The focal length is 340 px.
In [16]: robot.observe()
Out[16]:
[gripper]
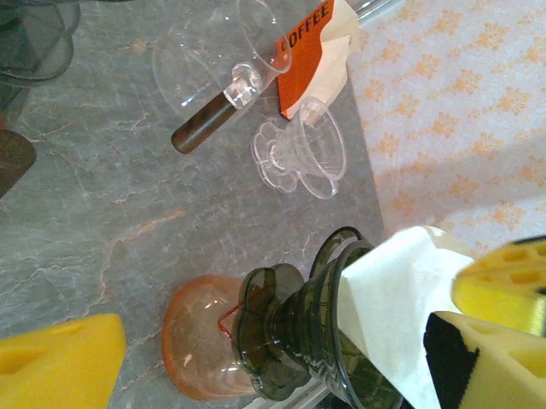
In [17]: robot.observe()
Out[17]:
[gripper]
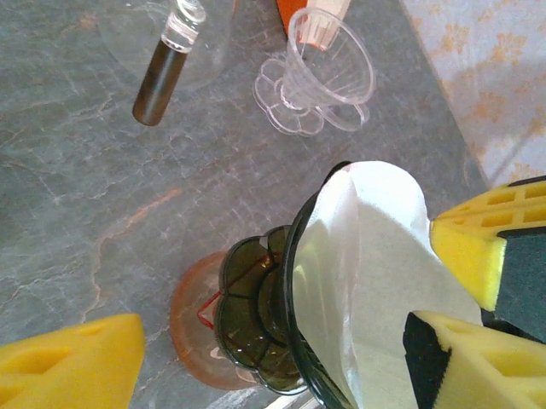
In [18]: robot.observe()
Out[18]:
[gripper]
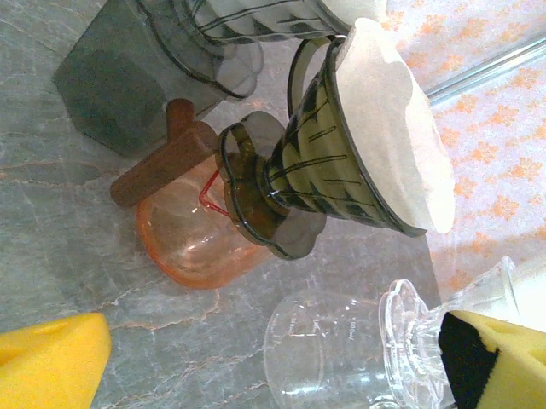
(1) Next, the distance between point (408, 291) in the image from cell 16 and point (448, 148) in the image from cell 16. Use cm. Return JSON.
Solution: {"estimate_cm": 64.7}
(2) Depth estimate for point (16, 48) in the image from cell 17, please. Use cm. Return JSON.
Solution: {"estimate_cm": 25.3}
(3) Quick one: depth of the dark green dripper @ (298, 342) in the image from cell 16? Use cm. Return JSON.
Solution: {"estimate_cm": 19.7}
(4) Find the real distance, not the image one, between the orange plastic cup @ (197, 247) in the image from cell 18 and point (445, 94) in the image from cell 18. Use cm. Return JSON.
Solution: {"estimate_cm": 85.8}
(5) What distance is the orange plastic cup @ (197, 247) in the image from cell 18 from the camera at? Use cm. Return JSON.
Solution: {"estimate_cm": 25.8}
